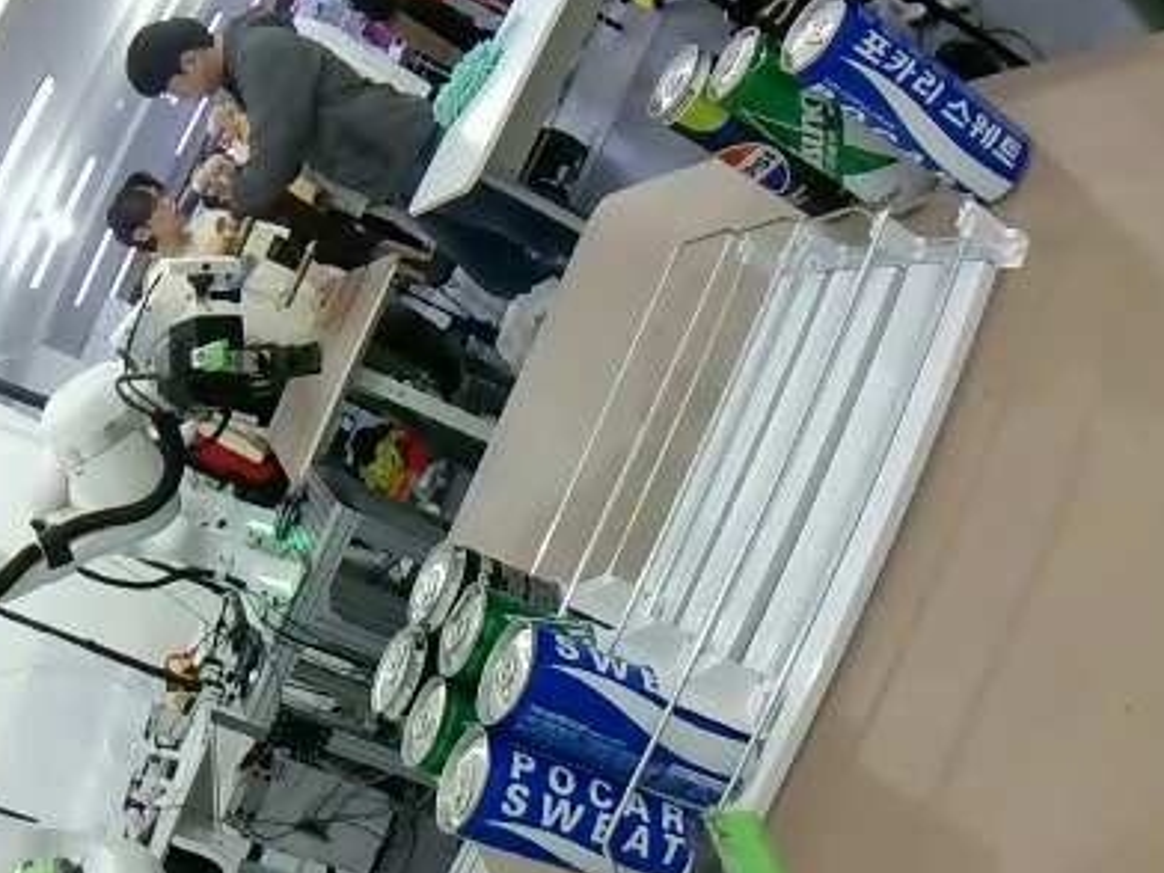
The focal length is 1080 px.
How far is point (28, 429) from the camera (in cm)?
433.4
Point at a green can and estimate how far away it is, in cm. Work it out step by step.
Pixel: (440, 720)
Opposite edges: (416, 770), (457, 687)
Apparent size = sqrt((457 - 416)^2 + (770 - 687)^2) = 93 px
Actual size ≈ 4.8 cm
Distance = focal length * actual size / apparent size = 1080 * 4.8 / 93 = 55.7 cm
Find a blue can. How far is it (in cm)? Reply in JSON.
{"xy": [841, 51], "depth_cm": 43.4}
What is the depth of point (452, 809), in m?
0.491
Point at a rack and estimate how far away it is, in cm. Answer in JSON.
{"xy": [743, 601], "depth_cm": 57.7}
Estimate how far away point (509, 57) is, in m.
2.064
